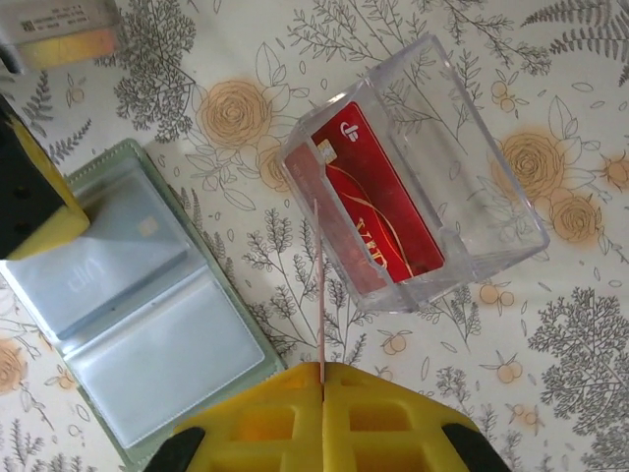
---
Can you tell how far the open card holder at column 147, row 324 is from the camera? Around 21.2 centimeters.
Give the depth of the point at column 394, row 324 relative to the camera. 22.2 centimeters or so.
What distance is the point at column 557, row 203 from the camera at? I'd estimate 22.3 centimeters.
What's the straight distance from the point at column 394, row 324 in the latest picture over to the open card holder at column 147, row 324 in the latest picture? Just about 13.9 centimeters.
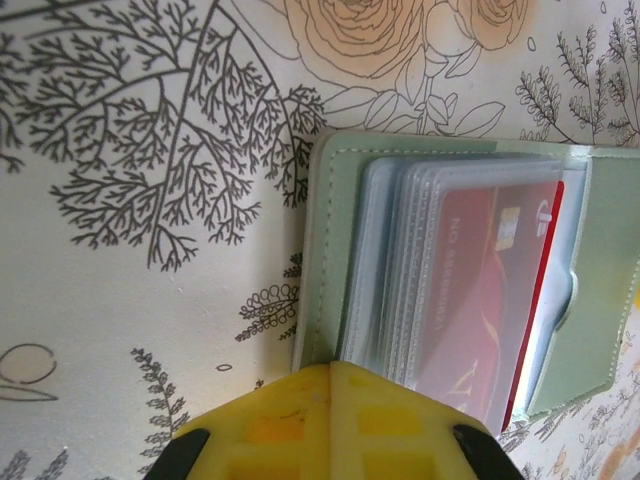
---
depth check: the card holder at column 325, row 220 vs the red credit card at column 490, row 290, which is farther The farther one is the red credit card.
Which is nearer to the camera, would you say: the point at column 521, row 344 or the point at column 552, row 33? Looks like the point at column 552, row 33.
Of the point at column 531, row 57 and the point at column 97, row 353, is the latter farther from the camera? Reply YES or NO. NO
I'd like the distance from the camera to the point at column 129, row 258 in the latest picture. That's 6.5 centimeters.
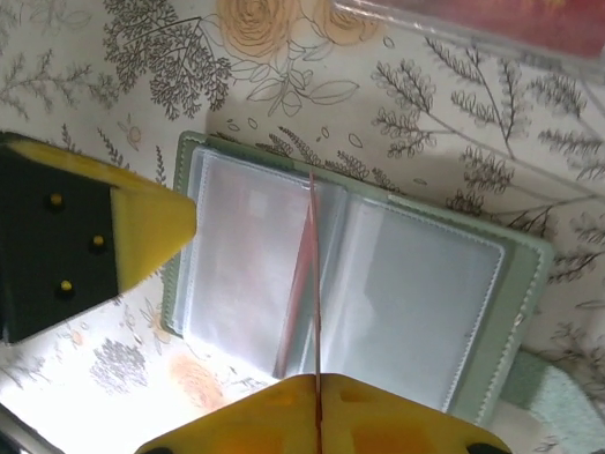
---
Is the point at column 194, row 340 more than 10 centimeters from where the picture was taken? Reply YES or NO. YES
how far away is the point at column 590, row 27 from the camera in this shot It's 11.7 centimeters away.
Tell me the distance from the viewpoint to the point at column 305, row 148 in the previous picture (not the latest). The point at column 305, row 148 in the previous picture (not the latest) sits about 7.8 centimeters away.
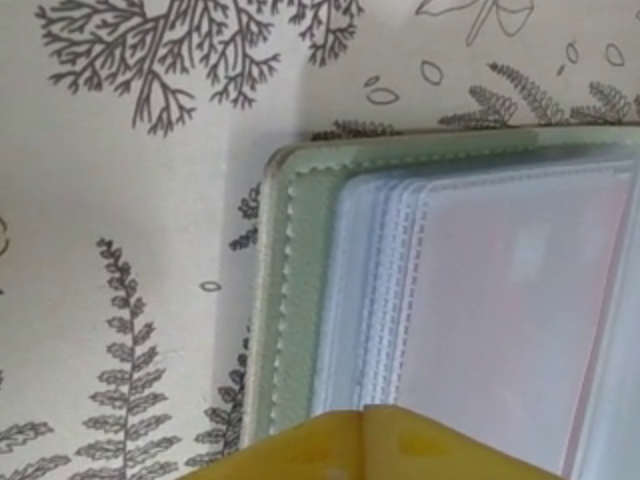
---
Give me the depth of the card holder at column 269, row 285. Somewhere near 11.3 centimeters.
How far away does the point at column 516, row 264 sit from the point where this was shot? About 13.4 centimeters from the camera.
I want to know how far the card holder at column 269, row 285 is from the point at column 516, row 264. Looks like 4.7 centimeters.
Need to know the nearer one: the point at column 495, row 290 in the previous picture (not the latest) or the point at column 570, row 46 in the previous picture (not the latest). The nearer one is the point at column 570, row 46 in the previous picture (not the latest).
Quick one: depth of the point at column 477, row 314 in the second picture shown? I'd estimate 10.7 centimeters.
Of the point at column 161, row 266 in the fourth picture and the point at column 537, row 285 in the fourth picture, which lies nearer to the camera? The point at column 161, row 266 in the fourth picture is the nearer one.
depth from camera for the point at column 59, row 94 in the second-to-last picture 25.0 centimeters from the camera.
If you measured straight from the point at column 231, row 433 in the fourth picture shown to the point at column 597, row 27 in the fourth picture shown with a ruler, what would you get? Estimated: 9.9 centimeters.
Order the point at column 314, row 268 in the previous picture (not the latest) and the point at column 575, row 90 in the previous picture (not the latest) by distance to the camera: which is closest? The point at column 575, row 90 in the previous picture (not the latest) is the nearer one.
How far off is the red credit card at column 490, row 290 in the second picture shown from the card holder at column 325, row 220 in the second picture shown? My estimate is 5.7 centimeters.
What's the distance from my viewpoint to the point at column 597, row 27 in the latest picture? Roughly 14.4 centimeters.
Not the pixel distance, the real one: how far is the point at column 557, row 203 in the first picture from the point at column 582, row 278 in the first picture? Straight line: 4.7 centimeters.
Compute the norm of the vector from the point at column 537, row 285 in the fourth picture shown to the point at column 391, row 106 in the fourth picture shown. It's about 4.3 centimeters.
